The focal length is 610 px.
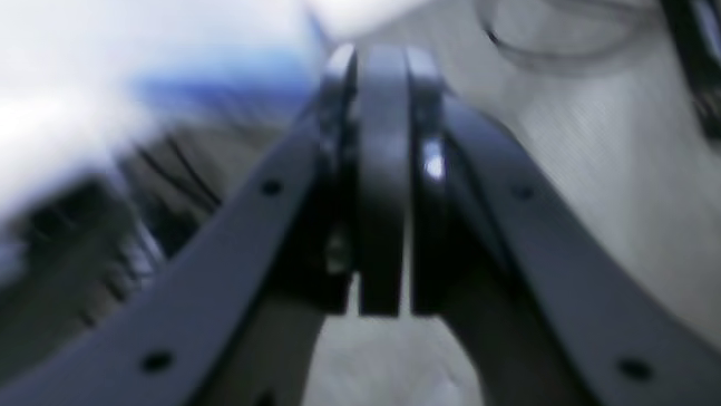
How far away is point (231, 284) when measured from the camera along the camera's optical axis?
70mm

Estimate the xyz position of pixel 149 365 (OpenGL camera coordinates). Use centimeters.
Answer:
(-2.0, -1.5, -6.1)

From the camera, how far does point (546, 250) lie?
72 millimetres

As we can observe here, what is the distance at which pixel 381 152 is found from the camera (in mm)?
90

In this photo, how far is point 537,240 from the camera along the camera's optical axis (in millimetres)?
74

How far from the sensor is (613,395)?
0.177 ft

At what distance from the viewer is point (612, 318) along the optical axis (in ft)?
0.205

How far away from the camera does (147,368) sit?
6.1cm

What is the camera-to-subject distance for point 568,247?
73 millimetres

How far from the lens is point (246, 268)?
0.072 m
